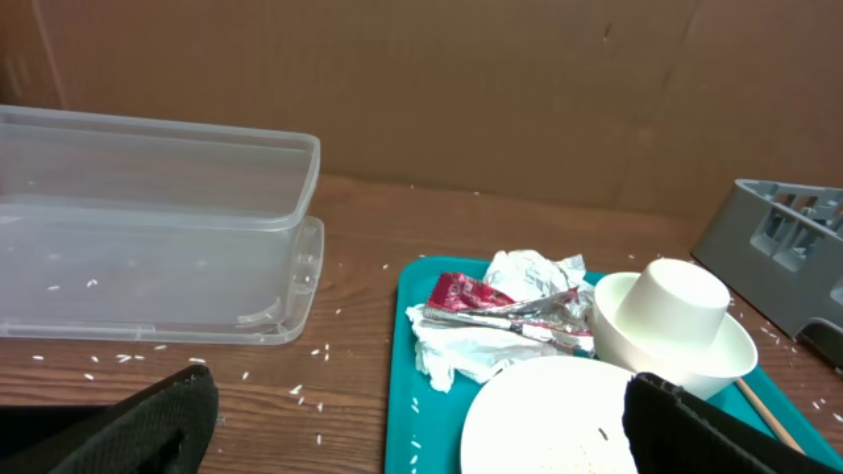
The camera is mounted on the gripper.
Right now, the red wrapper at (x=461, y=294) is 9.3in from the gripper tips.
Right now, the wooden stick is 14.3in from the gripper tips.
